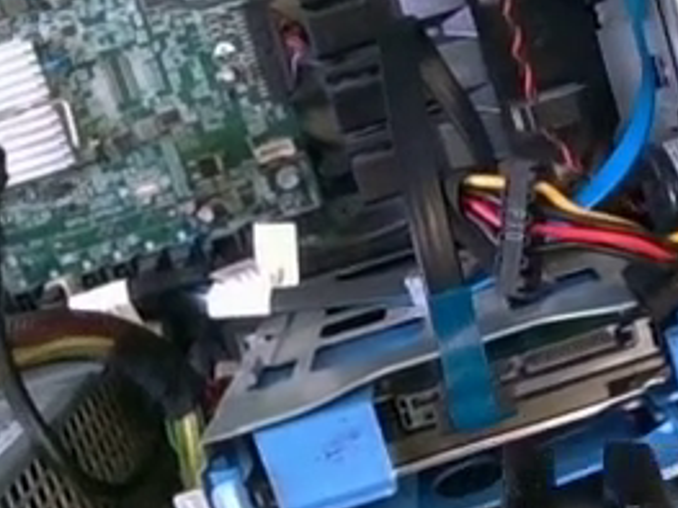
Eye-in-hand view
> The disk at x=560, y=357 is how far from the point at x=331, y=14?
roughly 11.2 centimetres
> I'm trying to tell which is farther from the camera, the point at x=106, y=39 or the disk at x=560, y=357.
the point at x=106, y=39
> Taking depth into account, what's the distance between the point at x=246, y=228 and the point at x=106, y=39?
roughly 7.8 centimetres
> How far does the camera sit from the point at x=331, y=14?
roughly 27.1 centimetres
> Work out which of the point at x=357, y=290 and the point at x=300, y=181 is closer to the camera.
the point at x=357, y=290
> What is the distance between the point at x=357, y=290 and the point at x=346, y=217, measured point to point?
roughly 4.8 centimetres
